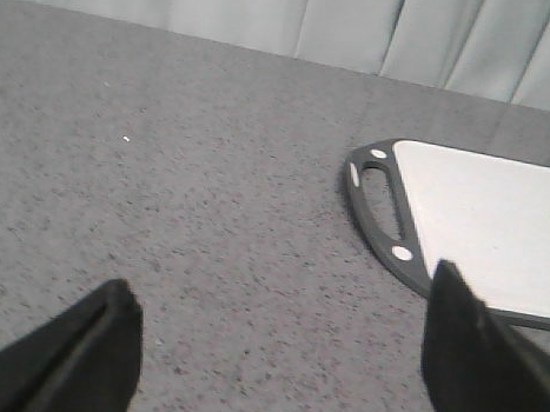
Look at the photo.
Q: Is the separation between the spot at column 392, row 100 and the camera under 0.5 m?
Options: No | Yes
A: No
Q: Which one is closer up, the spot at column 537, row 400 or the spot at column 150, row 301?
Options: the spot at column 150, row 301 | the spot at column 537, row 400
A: the spot at column 537, row 400
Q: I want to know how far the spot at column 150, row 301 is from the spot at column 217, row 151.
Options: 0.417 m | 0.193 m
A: 0.193 m
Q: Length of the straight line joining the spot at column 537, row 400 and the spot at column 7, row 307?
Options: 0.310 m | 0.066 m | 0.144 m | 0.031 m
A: 0.310 m
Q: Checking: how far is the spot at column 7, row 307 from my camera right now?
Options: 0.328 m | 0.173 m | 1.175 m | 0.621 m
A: 0.328 m
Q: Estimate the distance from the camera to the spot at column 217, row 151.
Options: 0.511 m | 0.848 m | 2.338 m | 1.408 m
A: 0.511 m
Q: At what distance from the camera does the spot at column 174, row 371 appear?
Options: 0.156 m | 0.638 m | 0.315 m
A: 0.315 m
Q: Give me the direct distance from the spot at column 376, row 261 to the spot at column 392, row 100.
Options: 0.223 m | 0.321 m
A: 0.321 m
